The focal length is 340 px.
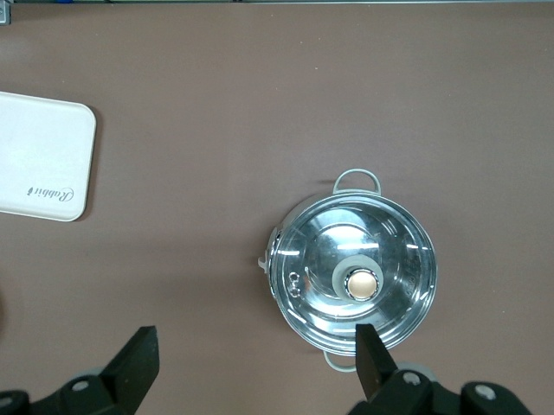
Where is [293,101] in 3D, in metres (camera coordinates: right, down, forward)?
(0.025, -0.196, 0.611)

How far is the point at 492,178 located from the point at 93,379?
2.237ft

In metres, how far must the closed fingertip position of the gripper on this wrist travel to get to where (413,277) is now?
0.407

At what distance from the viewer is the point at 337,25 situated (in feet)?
1.978

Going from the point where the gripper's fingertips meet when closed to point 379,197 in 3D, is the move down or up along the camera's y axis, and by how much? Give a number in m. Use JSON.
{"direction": "up", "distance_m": 0.076}

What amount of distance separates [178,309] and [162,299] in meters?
0.037

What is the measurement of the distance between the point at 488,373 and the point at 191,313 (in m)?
0.570

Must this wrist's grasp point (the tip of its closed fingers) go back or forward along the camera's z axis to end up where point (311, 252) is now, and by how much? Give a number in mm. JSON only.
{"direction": "forward", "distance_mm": 419}

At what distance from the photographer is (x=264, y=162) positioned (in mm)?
617

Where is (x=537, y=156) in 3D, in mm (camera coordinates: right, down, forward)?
(470, -95, 604)

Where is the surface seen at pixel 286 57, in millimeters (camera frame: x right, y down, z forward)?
(14, -276, 607)

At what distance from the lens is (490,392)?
93mm

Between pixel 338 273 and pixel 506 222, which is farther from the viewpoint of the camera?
pixel 506 222

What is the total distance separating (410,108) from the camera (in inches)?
23.86

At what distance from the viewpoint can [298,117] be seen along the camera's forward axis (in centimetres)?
61.2

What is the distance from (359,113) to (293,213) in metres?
0.228

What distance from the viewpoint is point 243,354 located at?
2.077 ft

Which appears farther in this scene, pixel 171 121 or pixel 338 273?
pixel 171 121

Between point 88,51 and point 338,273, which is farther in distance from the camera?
point 88,51

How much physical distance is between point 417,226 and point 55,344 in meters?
0.691

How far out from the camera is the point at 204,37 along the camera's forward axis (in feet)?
1.998

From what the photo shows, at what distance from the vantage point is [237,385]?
0.636 m

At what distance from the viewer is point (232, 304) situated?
0.629m

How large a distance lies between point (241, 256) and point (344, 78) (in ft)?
1.241

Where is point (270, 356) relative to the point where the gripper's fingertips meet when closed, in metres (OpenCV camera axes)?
(-0.006, 0.220, 0.468)
